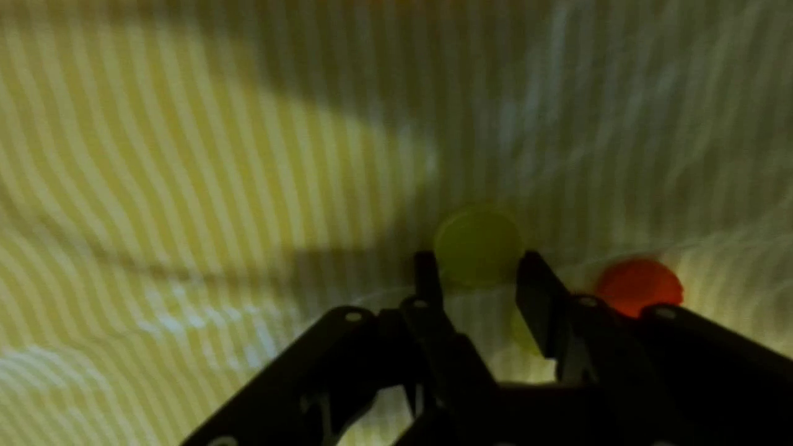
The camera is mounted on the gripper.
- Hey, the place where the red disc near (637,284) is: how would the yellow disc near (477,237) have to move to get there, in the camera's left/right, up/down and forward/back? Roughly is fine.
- Right: 6 centimetres, then down: 2 centimetres, then forward: 1 centimetre.
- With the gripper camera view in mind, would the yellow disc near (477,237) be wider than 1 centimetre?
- Yes.
